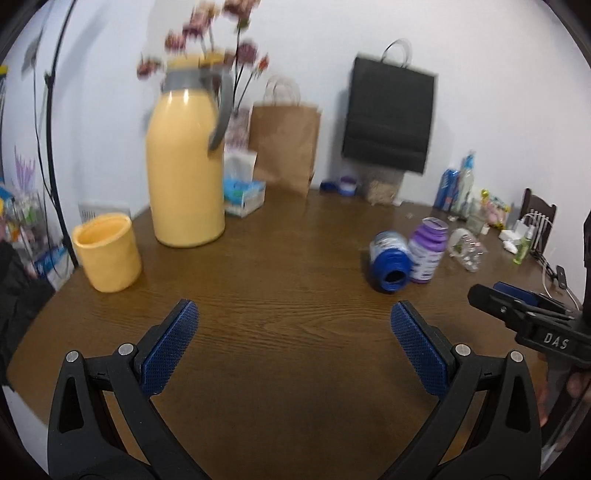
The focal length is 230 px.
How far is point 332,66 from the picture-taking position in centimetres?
56.4

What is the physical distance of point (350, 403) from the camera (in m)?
0.165

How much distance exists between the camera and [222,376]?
178 millimetres

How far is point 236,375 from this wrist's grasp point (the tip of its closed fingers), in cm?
12.3

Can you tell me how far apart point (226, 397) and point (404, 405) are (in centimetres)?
17.1

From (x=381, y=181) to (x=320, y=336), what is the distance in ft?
1.852

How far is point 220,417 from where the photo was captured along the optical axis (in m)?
0.140

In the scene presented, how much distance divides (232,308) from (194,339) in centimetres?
6.5

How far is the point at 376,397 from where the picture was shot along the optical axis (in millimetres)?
168

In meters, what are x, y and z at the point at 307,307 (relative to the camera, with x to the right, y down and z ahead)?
(0.017, 0.091, 0.276)

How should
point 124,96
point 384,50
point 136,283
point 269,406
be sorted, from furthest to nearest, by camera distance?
point 124,96 > point 384,50 > point 136,283 > point 269,406

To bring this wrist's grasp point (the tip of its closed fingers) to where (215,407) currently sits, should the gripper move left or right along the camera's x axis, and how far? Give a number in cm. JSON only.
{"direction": "left", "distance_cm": 6.8}

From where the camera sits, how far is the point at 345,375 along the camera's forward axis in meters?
0.192

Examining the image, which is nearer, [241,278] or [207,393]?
[207,393]

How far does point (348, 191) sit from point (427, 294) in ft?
1.536

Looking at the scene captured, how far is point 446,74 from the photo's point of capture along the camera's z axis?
0.522m

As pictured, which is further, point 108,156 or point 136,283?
point 108,156

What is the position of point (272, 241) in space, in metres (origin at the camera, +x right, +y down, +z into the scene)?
(-0.037, 0.012, 0.410)

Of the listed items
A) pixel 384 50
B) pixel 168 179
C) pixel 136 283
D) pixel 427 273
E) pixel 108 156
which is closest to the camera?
pixel 136 283

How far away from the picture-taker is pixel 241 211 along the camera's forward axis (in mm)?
471

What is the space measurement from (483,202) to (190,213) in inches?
40.21

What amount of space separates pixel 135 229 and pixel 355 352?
445 mm

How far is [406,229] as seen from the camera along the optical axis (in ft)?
1.744

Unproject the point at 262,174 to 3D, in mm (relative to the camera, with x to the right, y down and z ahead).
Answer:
(-94, -181, 668)

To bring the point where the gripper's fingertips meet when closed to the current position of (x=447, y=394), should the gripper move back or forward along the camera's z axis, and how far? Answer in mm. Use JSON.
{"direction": "back", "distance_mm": 86}

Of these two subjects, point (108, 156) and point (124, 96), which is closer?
point (124, 96)

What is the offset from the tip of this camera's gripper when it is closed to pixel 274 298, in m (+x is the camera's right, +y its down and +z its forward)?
(-0.025, 0.047, 0.153)
